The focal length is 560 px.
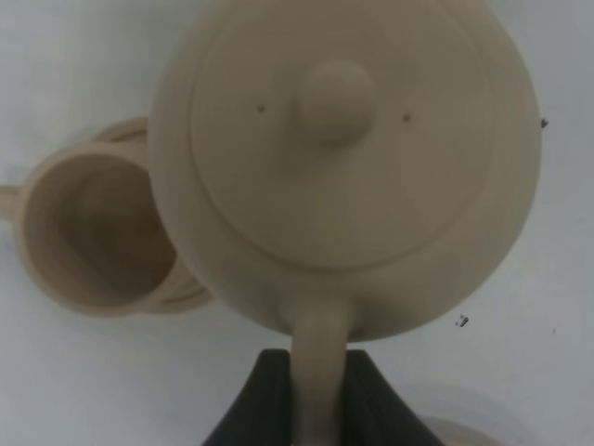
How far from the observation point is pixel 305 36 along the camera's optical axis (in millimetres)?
104

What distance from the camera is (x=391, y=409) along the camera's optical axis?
9.3 centimetres

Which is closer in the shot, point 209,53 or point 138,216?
point 209,53

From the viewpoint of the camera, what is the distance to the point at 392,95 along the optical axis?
10.3 cm

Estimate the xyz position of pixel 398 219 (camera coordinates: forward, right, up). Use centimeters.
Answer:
(10.3, 1.8, 0.1)

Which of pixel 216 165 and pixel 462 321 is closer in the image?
pixel 216 165

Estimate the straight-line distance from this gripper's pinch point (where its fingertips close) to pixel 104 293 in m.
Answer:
0.092

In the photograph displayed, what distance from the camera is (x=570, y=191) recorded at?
19.4cm

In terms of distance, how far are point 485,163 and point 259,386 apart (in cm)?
5.8

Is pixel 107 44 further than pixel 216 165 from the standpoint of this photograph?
Yes

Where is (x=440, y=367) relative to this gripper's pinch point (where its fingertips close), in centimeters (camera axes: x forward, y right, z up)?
(8.7, 4.8, -2.2)

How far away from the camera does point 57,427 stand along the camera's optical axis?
23.3 cm

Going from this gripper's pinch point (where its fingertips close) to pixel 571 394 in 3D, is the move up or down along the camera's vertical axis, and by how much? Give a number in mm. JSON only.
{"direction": "down", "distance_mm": 31}

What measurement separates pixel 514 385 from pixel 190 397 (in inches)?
4.86

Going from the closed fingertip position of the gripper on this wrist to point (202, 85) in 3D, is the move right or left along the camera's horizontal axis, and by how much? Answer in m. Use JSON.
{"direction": "left", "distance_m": 0.022}

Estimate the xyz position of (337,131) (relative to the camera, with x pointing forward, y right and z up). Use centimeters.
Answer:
(10.1, 0.6, 1.7)

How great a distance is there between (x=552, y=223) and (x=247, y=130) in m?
0.135

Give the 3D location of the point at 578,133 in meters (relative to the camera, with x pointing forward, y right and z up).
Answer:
(0.190, 0.092, 0.031)

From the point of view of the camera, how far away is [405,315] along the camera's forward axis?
106mm

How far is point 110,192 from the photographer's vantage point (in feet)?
0.646

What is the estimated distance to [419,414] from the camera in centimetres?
21.5

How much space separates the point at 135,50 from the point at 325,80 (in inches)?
4.85

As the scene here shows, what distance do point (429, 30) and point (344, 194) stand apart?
0.034m

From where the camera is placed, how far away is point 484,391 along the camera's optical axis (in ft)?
0.690

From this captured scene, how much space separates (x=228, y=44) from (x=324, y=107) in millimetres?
23
